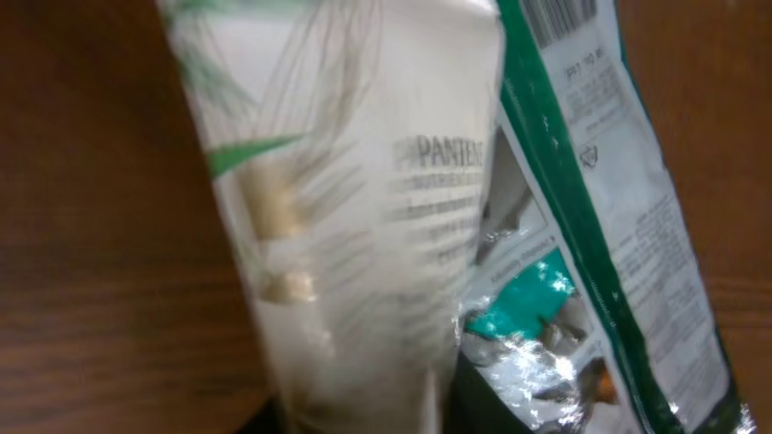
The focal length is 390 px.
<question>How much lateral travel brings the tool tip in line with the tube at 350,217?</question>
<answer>That's 1 cm to the left.</answer>
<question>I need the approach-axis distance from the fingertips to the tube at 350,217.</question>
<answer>Something like 2 cm.</answer>
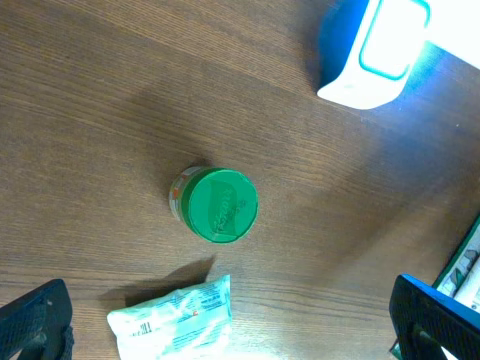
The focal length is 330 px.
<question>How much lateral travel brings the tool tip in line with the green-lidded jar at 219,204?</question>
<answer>That's 1 cm to the left.</answer>
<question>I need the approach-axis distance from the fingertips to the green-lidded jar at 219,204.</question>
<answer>Something like 17 cm.</answer>
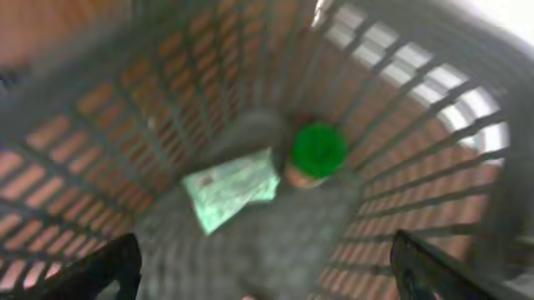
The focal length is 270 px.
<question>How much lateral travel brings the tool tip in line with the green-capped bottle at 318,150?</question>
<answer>That's 7 cm to the right.</answer>
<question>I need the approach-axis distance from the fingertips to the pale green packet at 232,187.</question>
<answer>Something like 23 cm.</answer>
